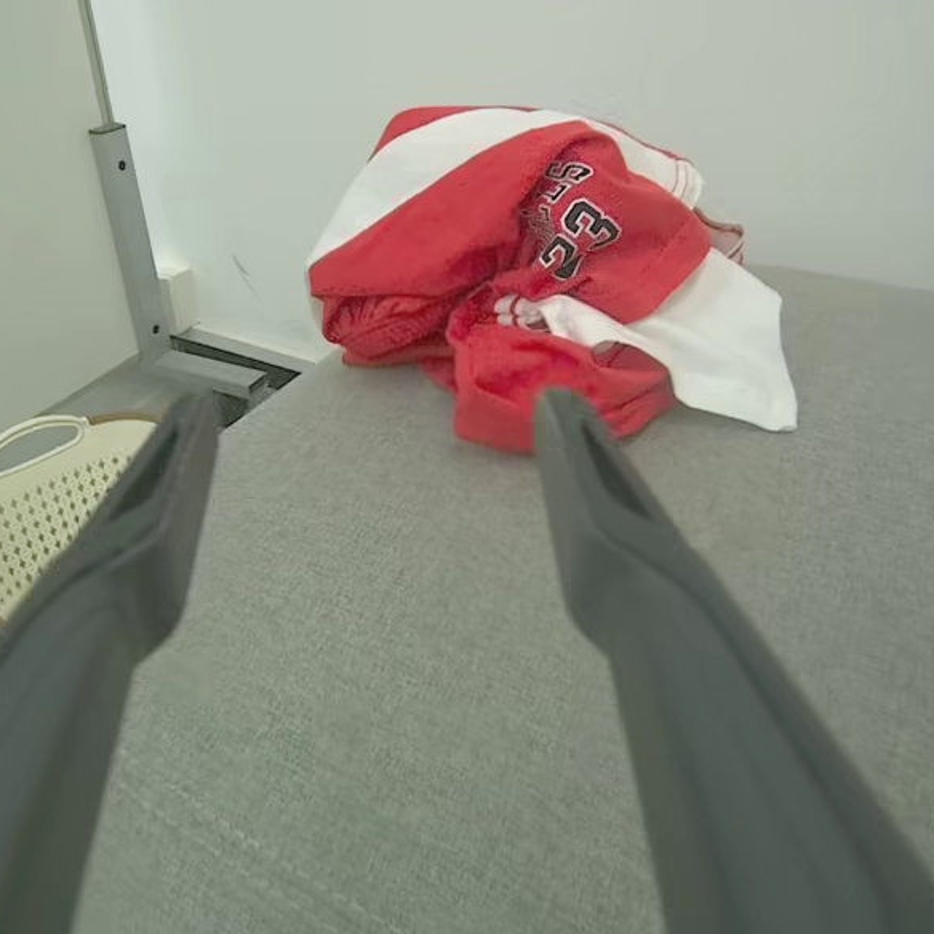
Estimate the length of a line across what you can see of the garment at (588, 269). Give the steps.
True size ≈ 21.8 cm
Opposite edges: (312, 293), (739, 257)
Size in pixels = √((739 − 312)² + (293 − 257)²) = 429 px
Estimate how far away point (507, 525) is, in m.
0.315
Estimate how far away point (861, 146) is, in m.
0.613
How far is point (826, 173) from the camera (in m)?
0.634
